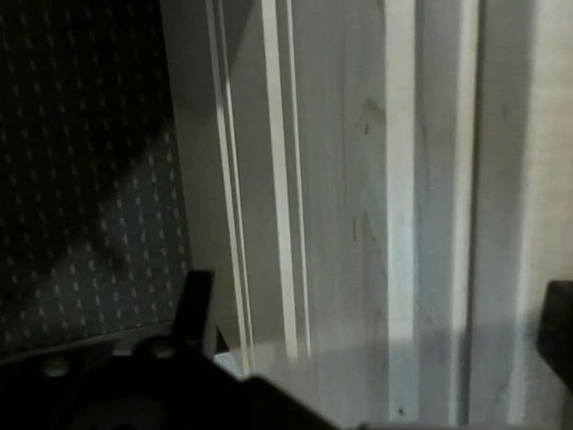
closer to viewer the point at (58,76) vs the point at (570,182)	The point at (570,182)
the point at (327,168) z-depth	29 cm
range to the top shelf at pixel (557,132)	15 cm
straight-line distance the point at (353,238) to the top shelf at pixel (557,132)	13 cm
the point at (414,164) depth (from camera)	21 cm
straight-line distance the point at (476,34) to the point at (414,164)	6 cm
distant one of the point at (476,34), the point at (353,238)	The point at (353,238)
